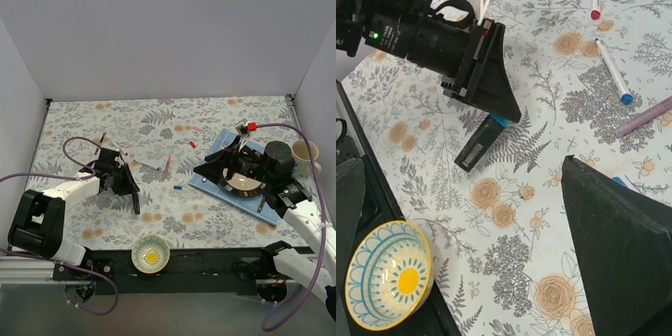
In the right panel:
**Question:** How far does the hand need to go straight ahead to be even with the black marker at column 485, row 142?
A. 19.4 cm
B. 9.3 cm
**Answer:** A. 19.4 cm

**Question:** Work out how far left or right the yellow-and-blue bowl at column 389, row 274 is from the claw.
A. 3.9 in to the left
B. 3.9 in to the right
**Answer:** A. 3.9 in to the left

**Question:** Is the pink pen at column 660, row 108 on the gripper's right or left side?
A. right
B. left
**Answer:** A. right

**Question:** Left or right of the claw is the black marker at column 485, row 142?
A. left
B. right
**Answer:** B. right

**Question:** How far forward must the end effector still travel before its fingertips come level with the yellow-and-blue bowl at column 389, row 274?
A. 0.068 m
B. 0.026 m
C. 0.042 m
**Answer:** A. 0.068 m

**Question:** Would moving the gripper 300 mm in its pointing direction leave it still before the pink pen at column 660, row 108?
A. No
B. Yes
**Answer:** A. No

